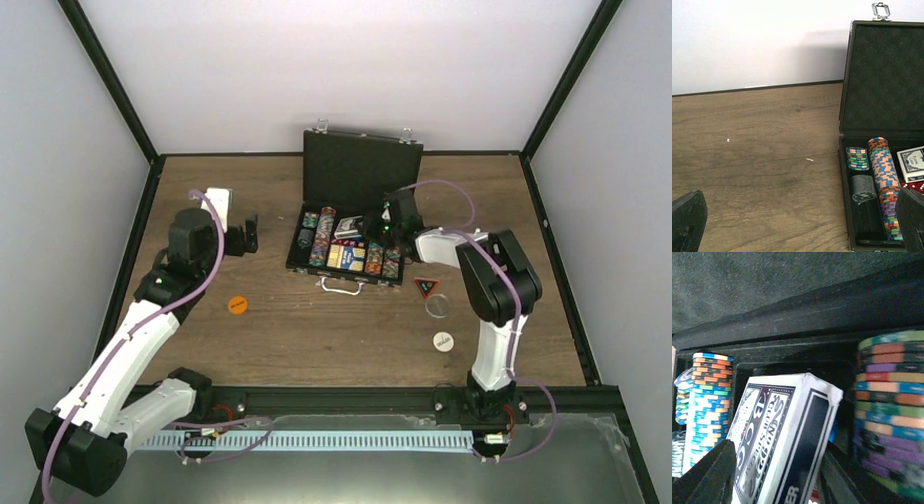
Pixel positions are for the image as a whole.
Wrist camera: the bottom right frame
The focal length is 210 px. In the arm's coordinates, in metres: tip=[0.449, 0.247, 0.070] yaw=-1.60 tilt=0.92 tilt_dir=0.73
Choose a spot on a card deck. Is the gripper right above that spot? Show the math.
Card deck: at (783, 430)
Where the gripper would land: (775, 451)
Error right in the picture ≈ 0.014 m
Error up in the picture ≈ 0.010 m
Picture right, in the arm's axes = (cos(yaw), sin(yaw)) = (cos(-1.60), sin(-1.60)) = (-0.029, -1.000)
Picture up, in the arm's axes = (-sin(yaw), cos(yaw)) = (1.000, -0.029)
Move = error right · picture right + error up · picture up = 0.014 · (-0.029, -1.000) + 0.010 · (1.000, -0.029) = (0.010, -0.014) m
New position = tip + move = (0.449, 0.247) + (0.010, -0.014) = (0.459, 0.233) m
Length of the move = √(0.010² + (-0.014)²) = 0.017 m
Lined up (within 0.02 m)? 0.017 < 0.02, so yes
